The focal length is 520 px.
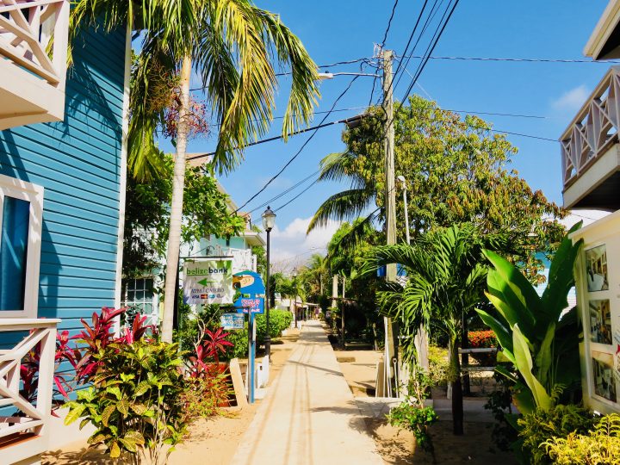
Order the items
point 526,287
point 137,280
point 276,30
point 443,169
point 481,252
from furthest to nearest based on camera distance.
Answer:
point 443,169 → point 137,280 → point 276,30 → point 481,252 → point 526,287

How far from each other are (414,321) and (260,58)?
4.65m

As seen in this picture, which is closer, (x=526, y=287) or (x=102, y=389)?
(x=102, y=389)

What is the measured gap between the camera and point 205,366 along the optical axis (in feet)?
25.5

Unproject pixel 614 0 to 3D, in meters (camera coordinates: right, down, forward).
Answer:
(3.38, -2.58, 5.74)

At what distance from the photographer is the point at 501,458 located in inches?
265

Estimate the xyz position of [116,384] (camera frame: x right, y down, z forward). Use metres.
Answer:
(-1.80, 1.41, 4.80)

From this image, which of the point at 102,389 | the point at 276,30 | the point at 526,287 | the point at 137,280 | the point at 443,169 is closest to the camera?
the point at 102,389

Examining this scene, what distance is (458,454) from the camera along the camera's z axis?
689 centimetres

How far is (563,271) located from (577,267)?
14 centimetres

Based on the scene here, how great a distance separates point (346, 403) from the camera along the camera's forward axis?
1093 cm

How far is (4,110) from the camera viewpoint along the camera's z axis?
4.93 metres

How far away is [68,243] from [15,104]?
2959 mm

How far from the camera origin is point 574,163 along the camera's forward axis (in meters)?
7.39

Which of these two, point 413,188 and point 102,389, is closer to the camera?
point 102,389

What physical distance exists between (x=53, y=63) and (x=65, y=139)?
246 centimetres

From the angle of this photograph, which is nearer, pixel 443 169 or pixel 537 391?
pixel 537 391

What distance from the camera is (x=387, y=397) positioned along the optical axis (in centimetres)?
1148

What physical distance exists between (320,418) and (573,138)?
246 inches

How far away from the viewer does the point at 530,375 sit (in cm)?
516

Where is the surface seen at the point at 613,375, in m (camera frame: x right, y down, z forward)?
(2.59, 1.22, 4.41)

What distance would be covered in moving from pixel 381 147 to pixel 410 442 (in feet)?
45.7

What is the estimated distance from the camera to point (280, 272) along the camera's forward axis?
49.0 m
